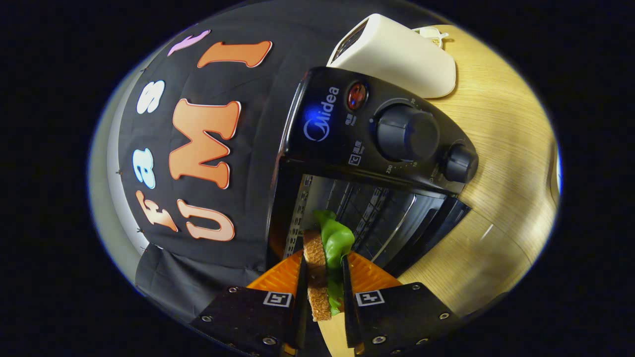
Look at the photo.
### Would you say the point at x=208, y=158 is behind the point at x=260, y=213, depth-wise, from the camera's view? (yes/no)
no

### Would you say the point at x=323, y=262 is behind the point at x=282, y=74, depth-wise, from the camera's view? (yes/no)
no

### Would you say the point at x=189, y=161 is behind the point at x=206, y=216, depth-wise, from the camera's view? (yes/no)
no

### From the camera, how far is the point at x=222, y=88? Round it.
approx. 14 in

